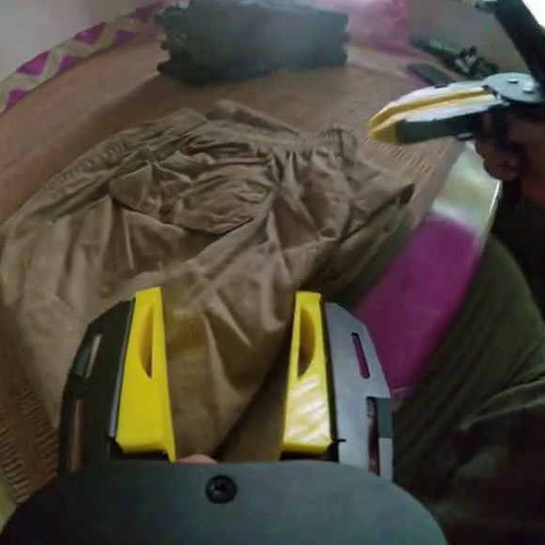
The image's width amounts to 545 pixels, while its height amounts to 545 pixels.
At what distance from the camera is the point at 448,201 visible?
0.935 ft

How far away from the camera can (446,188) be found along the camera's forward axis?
0.296 metres

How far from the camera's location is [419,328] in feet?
0.692

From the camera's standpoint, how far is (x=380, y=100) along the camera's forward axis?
422 millimetres

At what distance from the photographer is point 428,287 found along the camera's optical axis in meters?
0.229

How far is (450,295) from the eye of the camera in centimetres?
22.6

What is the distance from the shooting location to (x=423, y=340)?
8.13 inches

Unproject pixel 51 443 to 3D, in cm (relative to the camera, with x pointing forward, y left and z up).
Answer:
(13.7, 17.6, -14.2)

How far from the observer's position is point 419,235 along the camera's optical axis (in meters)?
0.257

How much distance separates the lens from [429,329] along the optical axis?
211 millimetres
